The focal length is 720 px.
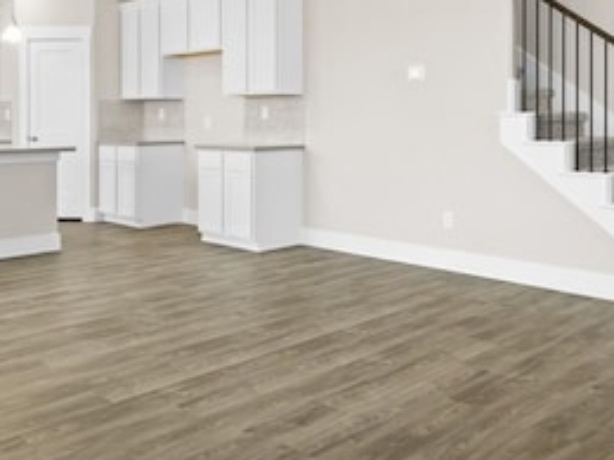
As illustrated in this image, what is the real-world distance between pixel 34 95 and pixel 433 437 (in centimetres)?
672

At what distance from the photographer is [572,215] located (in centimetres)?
523

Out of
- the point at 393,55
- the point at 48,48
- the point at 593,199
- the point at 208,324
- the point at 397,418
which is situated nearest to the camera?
the point at 397,418

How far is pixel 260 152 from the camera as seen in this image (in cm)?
648

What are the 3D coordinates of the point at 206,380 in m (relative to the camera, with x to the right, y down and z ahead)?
(-0.47, 0.67, 3.43)

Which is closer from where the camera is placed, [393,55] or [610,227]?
[610,227]

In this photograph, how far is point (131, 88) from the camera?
26.8 feet

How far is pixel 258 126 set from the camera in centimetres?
725

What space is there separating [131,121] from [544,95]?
15.7 ft

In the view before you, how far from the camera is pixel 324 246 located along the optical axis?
6.81 metres

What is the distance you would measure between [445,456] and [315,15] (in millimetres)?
4751

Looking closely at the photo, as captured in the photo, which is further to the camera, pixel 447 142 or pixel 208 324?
pixel 447 142

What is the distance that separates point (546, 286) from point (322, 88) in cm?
262

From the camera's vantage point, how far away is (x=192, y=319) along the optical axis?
173 inches

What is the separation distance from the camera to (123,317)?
4393 millimetres

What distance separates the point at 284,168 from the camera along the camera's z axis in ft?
22.1

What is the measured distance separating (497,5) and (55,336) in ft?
12.7

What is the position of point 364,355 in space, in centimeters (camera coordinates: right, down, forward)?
(28, 61, 385)

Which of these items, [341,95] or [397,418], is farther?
[341,95]

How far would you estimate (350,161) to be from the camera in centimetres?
655

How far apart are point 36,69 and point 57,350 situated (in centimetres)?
527

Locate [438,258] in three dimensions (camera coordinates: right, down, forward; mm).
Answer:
(1020, 191, 5998)

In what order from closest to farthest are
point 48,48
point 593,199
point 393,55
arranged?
point 593,199
point 393,55
point 48,48
